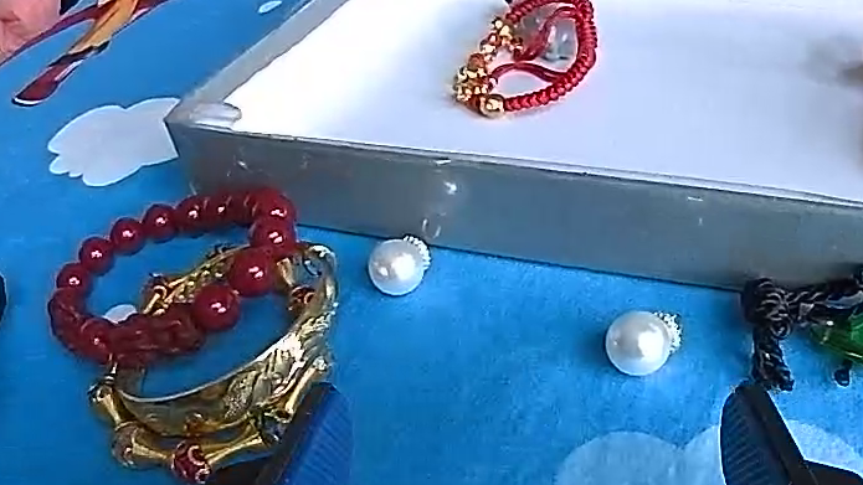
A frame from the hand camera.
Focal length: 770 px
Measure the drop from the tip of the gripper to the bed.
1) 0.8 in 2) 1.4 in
1
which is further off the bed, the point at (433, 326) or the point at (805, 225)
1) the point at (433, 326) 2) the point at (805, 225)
2
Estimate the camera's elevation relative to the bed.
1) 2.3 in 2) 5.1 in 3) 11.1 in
2
